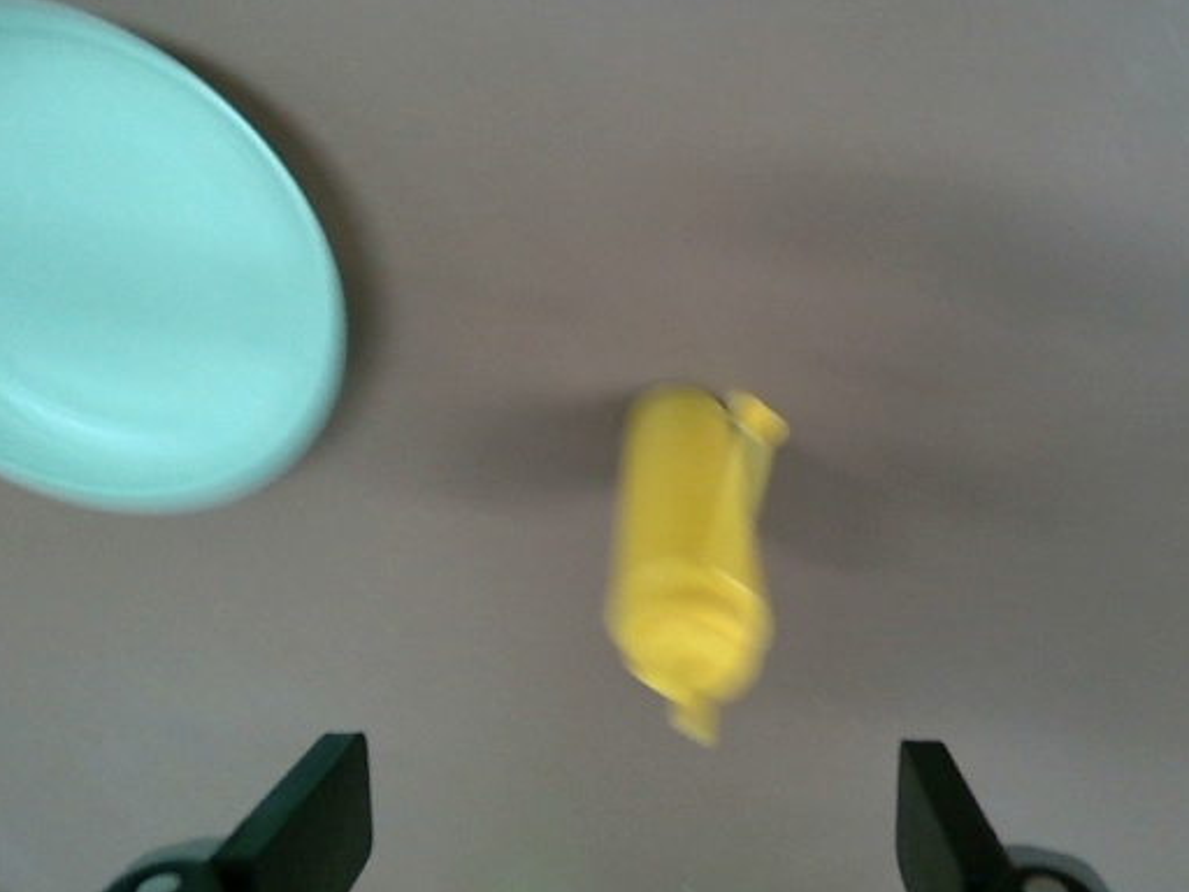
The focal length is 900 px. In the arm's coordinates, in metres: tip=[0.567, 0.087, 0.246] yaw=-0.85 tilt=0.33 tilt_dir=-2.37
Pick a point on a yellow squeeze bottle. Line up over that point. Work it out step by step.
Yellow squeeze bottle: at (688, 607)
Spot straight below the gripper: (659, 321)
Offset right in the picture ≈ 0.010 m
Offset up in the picture ≈ -0.041 m
Picture right, in the arm's axes = (cos(yaw), sin(yaw)) = (cos(-0.85), sin(-0.85)) = (0.660, -0.751)
Picture up, in the arm's axes = (-sin(yaw), cos(yaw)) = (0.751, 0.660)
Move = offset right × picture right + offset up × picture up = 0.010 × (0.660, -0.751) + (-0.041) × (0.751, 0.660) = (-0.024, -0.035) m
Goal = tip + move = (0.567, 0.087) + (-0.024, -0.035) = (0.543, 0.052) m
Length of the move = √((-0.024)² + (-0.035)²) = 0.042 m
Lined up before moving (within 0.02 m)? 0.042 ≥ 0.02, so no
